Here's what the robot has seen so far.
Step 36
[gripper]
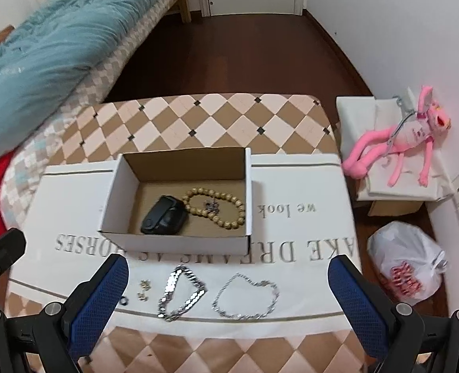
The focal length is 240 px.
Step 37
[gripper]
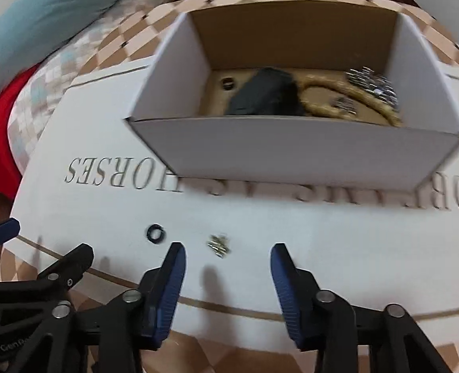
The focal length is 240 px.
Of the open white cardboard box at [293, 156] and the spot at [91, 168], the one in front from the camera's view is the open white cardboard box at [293, 156].
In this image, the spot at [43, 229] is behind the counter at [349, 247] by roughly 62 millimetres.
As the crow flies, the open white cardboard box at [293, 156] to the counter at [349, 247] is 67 millimetres.
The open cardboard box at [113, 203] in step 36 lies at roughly 292 millimetres from the camera.
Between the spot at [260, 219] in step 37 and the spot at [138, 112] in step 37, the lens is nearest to the spot at [138, 112] in step 37.
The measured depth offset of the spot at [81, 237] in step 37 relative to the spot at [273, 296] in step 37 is 47 millimetres.
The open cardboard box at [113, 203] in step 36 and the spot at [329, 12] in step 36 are 1830 millimetres apart.
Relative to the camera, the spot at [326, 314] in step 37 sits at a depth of 69 millimetres.
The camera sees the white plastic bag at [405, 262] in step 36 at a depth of 534 millimetres.
